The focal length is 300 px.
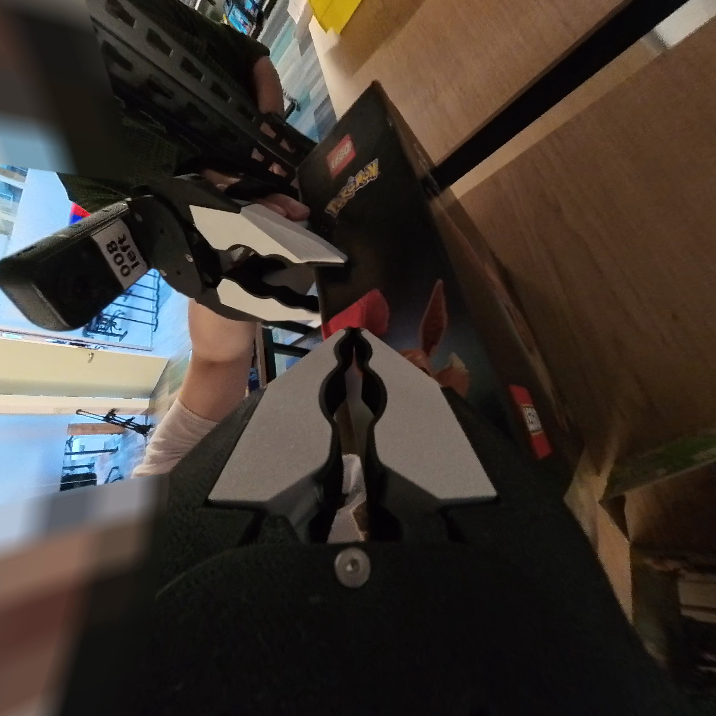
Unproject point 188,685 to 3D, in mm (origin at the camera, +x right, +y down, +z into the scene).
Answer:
(-22, 42, 39)

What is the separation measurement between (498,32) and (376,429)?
0.638 metres

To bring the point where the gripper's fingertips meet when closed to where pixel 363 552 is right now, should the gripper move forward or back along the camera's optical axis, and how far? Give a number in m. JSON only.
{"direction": "back", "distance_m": 0.101}

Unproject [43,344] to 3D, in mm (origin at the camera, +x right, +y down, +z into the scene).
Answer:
(-3791, -160, 3625)

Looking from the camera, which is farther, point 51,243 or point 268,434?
point 51,243

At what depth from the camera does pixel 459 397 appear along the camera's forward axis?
3.63 inches

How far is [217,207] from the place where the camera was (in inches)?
6.82

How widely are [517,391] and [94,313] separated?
24.3 cm

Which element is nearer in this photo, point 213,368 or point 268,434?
point 268,434

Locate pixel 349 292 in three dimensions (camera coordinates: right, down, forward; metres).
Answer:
(-0.005, -0.035, 0.163)

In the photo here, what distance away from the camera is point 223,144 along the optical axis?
308 millimetres

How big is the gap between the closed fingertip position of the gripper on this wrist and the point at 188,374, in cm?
37.8

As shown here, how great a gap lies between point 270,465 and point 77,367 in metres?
5.399

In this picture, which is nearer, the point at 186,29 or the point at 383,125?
the point at 383,125

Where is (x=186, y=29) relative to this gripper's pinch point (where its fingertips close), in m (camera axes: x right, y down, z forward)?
(-0.368, -0.695, 0.494)

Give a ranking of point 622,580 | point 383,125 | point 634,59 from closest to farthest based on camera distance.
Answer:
point 383,125, point 622,580, point 634,59

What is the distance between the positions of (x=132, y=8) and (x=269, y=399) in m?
0.424

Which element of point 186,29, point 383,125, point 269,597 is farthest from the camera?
point 186,29

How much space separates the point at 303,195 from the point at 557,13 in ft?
1.578

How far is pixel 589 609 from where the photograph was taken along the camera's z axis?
0.049 metres

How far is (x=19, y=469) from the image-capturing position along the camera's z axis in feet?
12.152

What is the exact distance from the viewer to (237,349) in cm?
41.7

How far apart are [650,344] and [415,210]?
29.8cm

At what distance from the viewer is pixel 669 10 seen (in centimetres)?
35.7

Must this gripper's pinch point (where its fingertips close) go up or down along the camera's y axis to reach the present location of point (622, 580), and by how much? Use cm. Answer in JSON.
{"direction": "down", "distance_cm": 22.1}

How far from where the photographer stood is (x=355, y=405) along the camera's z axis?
0.148 metres

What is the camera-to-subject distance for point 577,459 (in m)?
0.179
